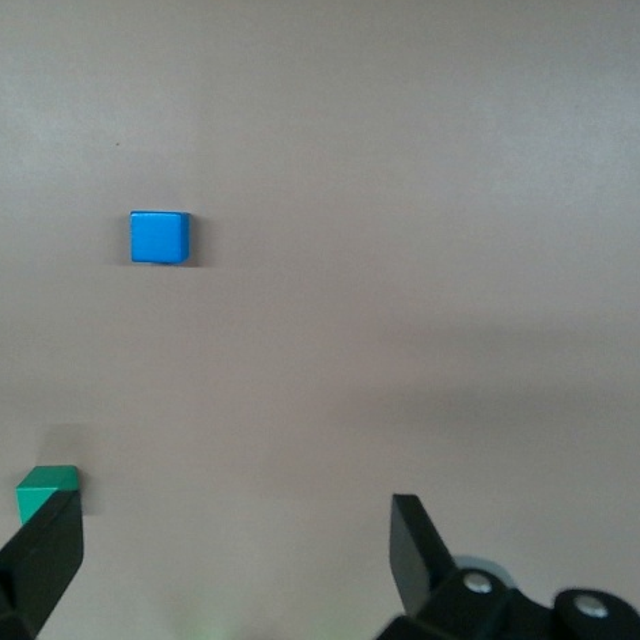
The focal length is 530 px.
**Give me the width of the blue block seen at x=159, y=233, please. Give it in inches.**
2.2

